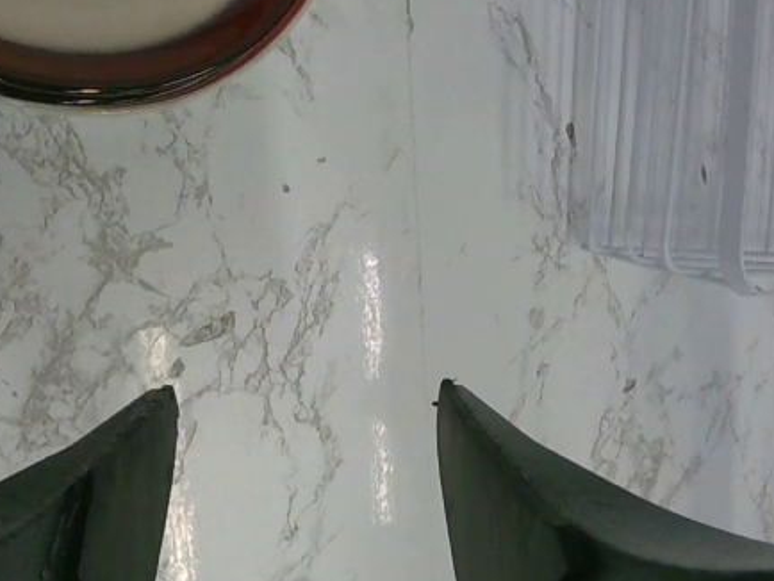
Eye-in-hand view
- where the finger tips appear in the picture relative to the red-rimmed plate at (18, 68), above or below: Below.
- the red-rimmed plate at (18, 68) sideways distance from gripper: Left 9 centimeters.
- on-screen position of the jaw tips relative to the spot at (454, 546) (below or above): Above.
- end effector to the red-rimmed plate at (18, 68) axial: 11 centimeters.
